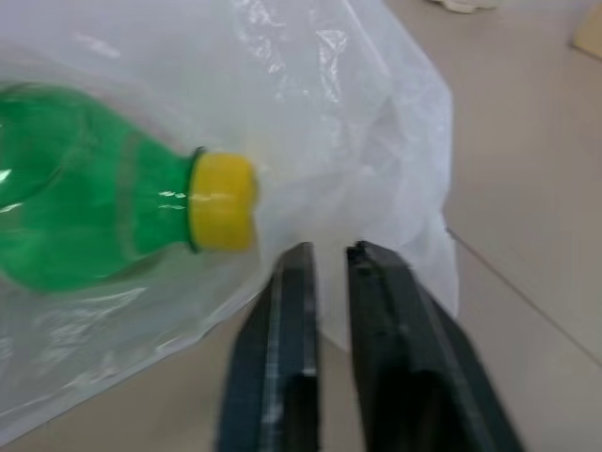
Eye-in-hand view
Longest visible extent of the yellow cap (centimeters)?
2.9 cm.
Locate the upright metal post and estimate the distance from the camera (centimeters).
No upright metal post in view.
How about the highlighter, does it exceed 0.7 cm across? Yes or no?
Not in frame.
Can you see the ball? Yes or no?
No.
